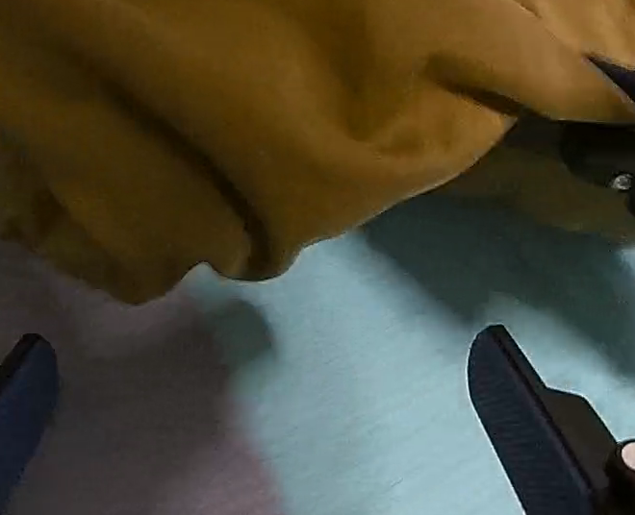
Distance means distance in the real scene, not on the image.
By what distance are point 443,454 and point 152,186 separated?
0.365 feet

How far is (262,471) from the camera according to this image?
0.436 feet

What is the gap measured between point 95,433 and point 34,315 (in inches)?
1.19

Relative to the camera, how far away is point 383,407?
158 millimetres

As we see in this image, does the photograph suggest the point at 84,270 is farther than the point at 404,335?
No

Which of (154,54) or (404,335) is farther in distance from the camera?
(404,335)

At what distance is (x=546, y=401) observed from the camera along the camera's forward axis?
90 mm

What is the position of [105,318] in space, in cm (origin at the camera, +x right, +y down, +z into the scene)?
(-4.9, 1.5, 13.2)

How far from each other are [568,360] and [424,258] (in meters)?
0.07

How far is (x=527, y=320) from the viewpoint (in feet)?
0.68

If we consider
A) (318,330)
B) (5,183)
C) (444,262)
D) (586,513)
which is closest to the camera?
(586,513)

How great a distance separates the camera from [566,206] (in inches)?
8.65

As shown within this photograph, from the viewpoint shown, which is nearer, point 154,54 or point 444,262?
point 154,54

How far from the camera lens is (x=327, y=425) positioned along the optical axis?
5.82 inches

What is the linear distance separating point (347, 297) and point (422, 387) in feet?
0.11

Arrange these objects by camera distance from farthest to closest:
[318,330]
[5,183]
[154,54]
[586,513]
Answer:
[318,330]
[5,183]
[154,54]
[586,513]

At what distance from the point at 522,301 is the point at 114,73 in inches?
6.68

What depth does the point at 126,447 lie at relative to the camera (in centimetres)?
12.0

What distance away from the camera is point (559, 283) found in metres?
0.23

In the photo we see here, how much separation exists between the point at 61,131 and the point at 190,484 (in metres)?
0.08

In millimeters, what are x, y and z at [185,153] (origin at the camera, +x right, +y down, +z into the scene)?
(-24, -19, 104)

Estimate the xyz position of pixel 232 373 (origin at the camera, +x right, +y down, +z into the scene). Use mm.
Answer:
(-20, 29, 142)

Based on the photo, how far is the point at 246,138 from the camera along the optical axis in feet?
0.33
